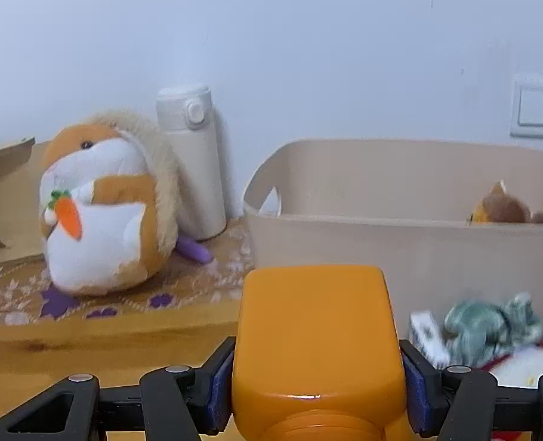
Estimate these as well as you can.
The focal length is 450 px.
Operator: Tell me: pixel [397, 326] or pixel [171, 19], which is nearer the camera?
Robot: pixel [397, 326]
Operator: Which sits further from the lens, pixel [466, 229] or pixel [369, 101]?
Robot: pixel [369, 101]
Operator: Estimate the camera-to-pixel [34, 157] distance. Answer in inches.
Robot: approximately 19.1 in
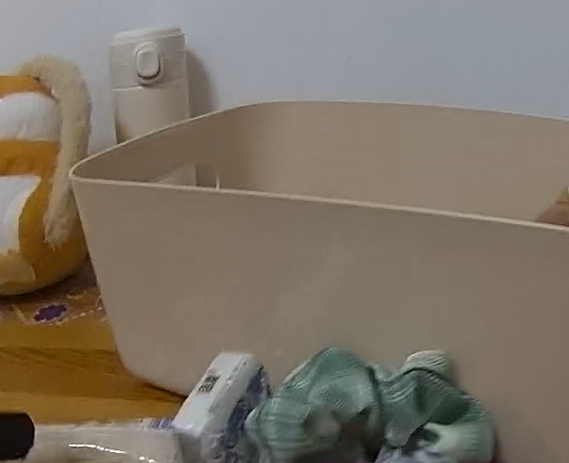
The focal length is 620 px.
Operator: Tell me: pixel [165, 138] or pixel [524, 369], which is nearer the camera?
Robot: pixel [524, 369]
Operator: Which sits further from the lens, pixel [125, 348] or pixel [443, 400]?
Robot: pixel [125, 348]
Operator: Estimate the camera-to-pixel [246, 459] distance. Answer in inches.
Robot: approximately 8.0 in
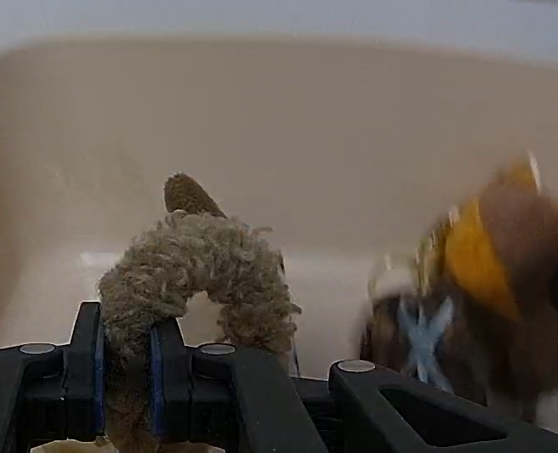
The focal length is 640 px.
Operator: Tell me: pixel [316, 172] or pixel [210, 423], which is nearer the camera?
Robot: pixel [210, 423]
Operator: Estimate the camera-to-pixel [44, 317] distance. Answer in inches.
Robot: approximately 10.7 in
